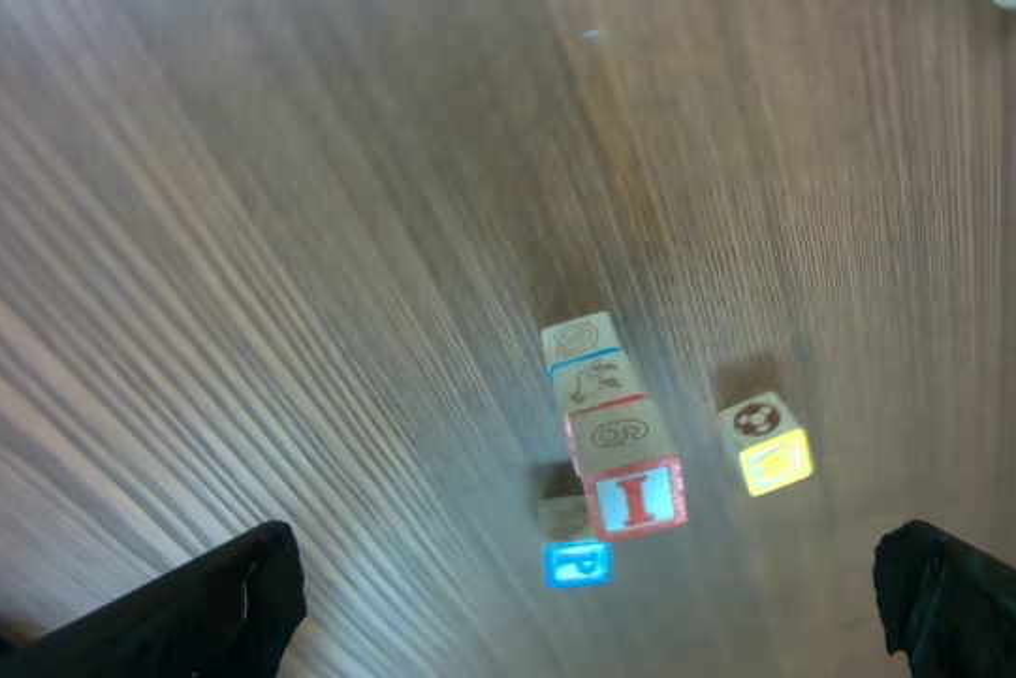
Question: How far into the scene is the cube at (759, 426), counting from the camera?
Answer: 27.4 centimetres

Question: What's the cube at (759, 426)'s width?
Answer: 3.0 centimetres

